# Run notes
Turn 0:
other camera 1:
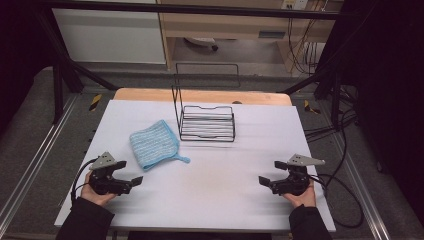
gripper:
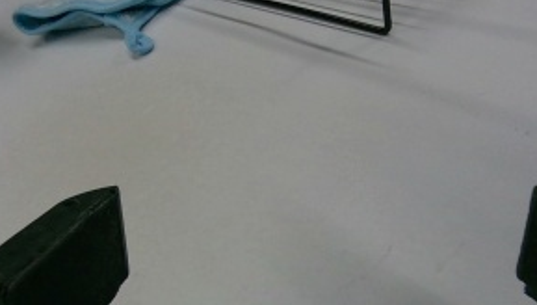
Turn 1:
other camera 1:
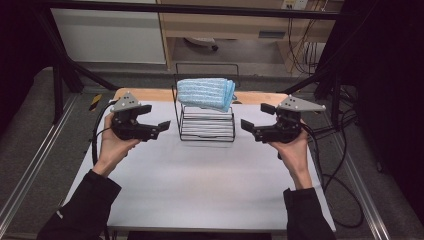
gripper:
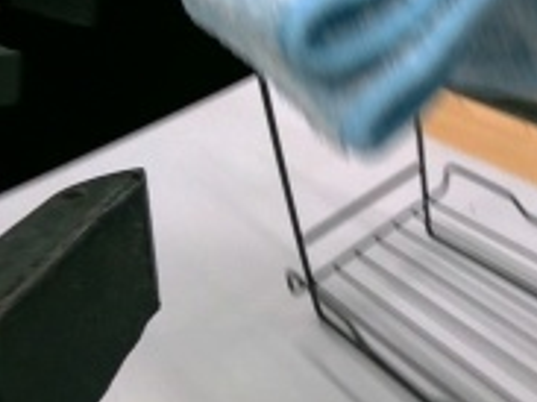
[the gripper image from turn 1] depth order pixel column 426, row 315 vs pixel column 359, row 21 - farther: pixel column 426, row 315
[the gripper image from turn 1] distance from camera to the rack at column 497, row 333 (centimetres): 38.2
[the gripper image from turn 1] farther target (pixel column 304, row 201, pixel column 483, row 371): pixel column 304, row 201
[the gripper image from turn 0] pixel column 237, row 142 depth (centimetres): 21.6
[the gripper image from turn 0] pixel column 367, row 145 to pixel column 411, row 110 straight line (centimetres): 3.1
